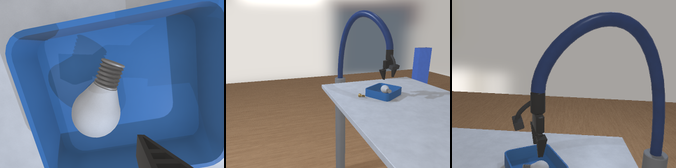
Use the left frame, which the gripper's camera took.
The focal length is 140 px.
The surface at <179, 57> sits 167 mm from the camera.
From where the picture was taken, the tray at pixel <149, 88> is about 177 mm away.
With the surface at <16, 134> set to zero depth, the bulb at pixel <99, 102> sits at -64 mm.
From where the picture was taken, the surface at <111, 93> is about 138 mm away.
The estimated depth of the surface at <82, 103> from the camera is 135 mm.
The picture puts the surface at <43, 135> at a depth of 153 mm.
